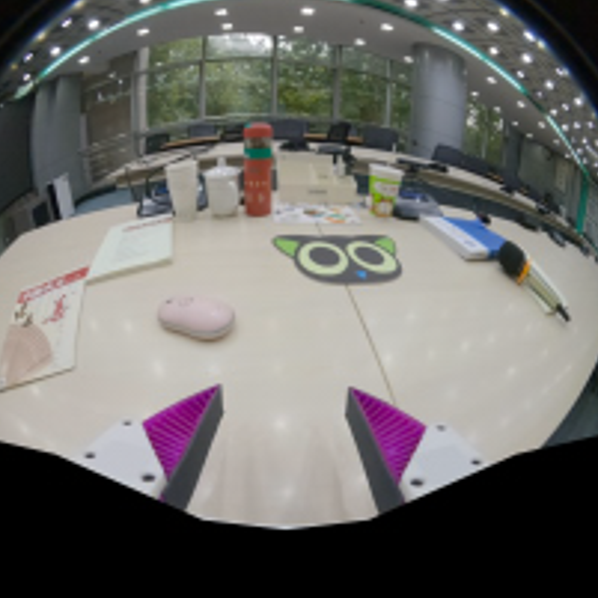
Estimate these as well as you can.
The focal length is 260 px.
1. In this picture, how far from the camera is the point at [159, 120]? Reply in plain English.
The camera sees the point at [159, 120] at a depth of 359.7 cm.
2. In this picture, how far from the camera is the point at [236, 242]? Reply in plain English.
The camera sees the point at [236, 242] at a depth of 48.6 cm.
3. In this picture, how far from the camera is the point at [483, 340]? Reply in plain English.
The camera sees the point at [483, 340] at a depth of 31.4 cm.
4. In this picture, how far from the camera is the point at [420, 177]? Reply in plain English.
The camera sees the point at [420, 177] at a depth of 169.3 cm.
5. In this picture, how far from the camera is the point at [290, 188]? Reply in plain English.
The camera sees the point at [290, 188] at a depth of 65.3 cm.
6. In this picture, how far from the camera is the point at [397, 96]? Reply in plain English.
The camera sees the point at [397, 96] at a depth of 411.0 cm.
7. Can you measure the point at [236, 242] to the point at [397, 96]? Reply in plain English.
The real-world distance between the point at [236, 242] and the point at [397, 96] is approximately 614.4 cm.
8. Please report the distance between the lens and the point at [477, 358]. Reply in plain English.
The distance from the camera to the point at [477, 358] is 28.7 cm.
